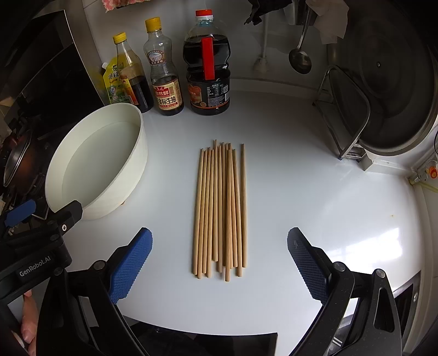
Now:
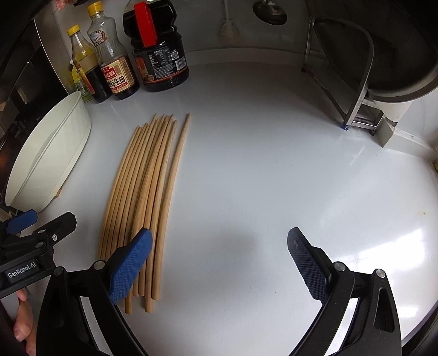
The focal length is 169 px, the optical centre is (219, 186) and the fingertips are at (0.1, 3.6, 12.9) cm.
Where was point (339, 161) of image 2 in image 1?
[333, 181]
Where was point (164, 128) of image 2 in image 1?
[227, 155]
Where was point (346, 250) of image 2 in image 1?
[335, 245]
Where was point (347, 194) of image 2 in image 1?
[336, 202]
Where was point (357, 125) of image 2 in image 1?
[348, 157]
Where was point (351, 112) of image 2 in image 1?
[345, 150]
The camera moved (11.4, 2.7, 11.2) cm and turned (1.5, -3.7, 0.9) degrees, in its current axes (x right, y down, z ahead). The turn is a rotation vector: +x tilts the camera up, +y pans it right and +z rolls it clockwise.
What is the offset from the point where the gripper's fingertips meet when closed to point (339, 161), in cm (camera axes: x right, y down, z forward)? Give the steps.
Match in image 1: (333, 181)
Lens distortion: too large to triangulate
Estimated depth ≈ 17.4 cm
Right of the camera ≈ 15.2 cm
Down from the camera ≈ -3.2 cm
Offset = (right, down, depth) - fingertips = (15.2, -3.2, 17.4) - (0.1, 3.6, 12.9) = (15.1, -6.8, 4.5) cm
Between the fingers? no
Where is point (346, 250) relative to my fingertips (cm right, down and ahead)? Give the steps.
Match in image 1: (335, 245)
Lens distortion: too large to triangulate
Estimated depth ≈ 12.5 cm
Right of the camera ≈ 12.7 cm
Down from the camera ≈ 6.4 cm
Offset = (right, down, depth) - fingertips = (12.7, 6.4, 12.5) - (0.1, 3.6, 12.9) = (12.6, 2.8, -0.4) cm
Between the fingers? no
